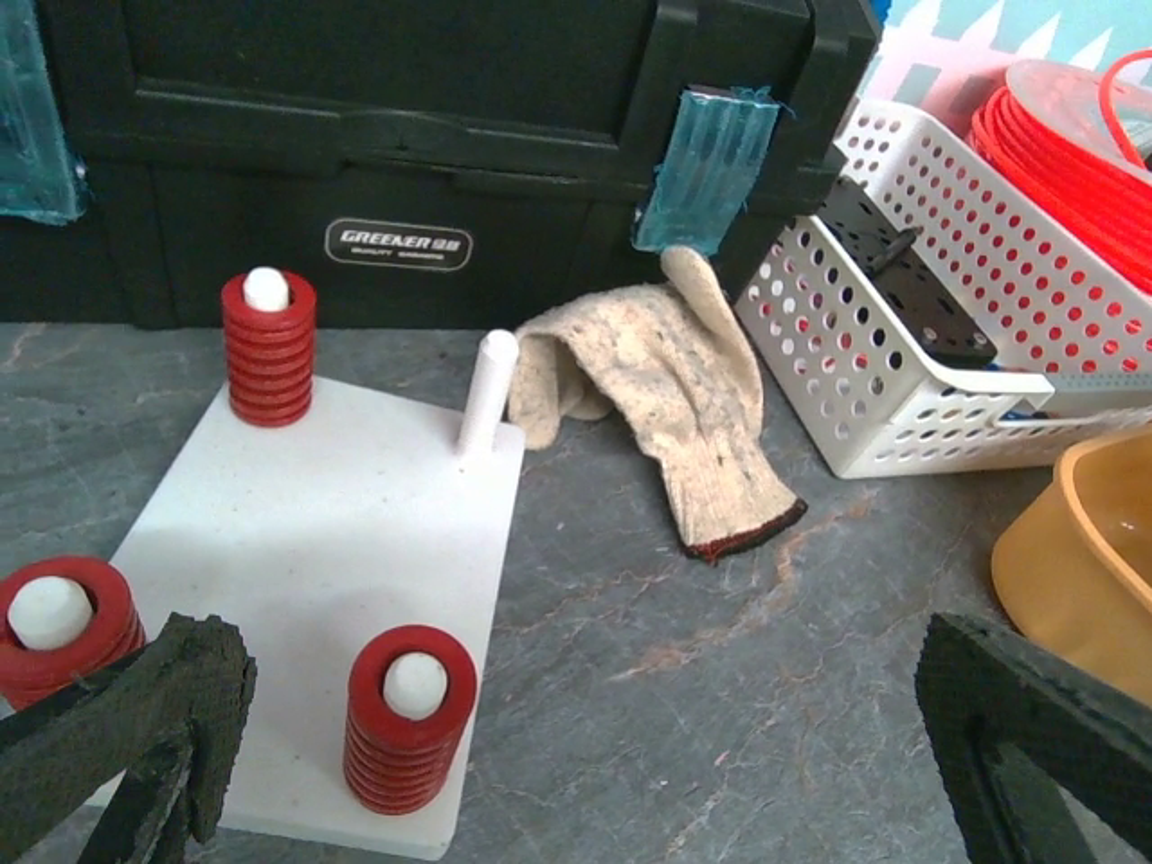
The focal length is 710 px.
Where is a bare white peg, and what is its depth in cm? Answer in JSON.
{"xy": [497, 355], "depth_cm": 24.1}
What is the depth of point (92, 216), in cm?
25.0
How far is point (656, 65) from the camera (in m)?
0.259
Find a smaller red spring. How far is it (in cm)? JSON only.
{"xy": [398, 756], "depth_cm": 16.2}
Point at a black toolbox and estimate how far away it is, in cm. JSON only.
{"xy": [445, 161], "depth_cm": 26.1}
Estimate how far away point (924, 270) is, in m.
0.460
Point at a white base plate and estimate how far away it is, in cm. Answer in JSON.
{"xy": [333, 530], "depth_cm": 24.5}
